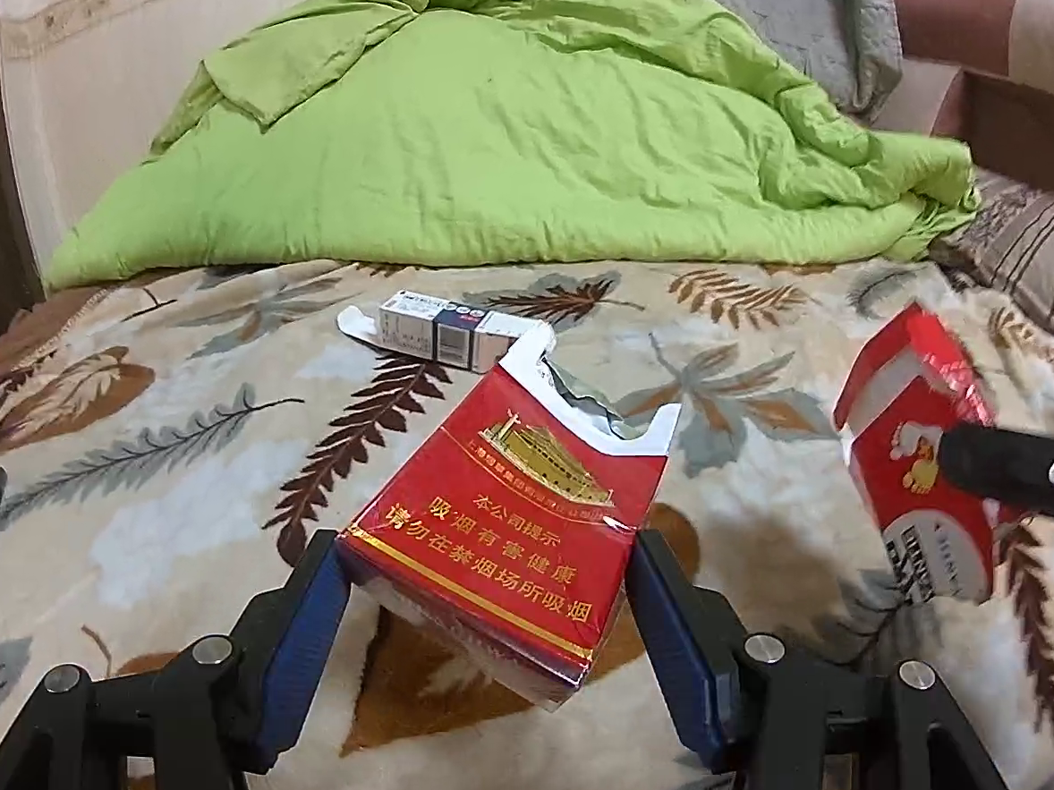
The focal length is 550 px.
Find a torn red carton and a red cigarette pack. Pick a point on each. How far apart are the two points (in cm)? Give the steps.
Torn red carton: pixel (918, 464), depth ~ 12.6 cm
Red cigarette pack: pixel (506, 509), depth ~ 11.8 cm
Gap across the image ~ 12.3 cm
Depth gap = 12.6 - 11.8 = 0.8 cm
Distance = sqrt(gap across the image**2 + depth gap**2) = sqrt(12.3**2 + 0.8**2) = 12.3 cm
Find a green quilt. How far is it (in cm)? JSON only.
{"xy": [493, 142], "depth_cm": 58.9}
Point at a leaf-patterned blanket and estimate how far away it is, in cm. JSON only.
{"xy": [135, 446], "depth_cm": 30.0}
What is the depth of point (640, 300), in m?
0.463
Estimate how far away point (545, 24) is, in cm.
72.0
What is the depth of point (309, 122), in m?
0.559
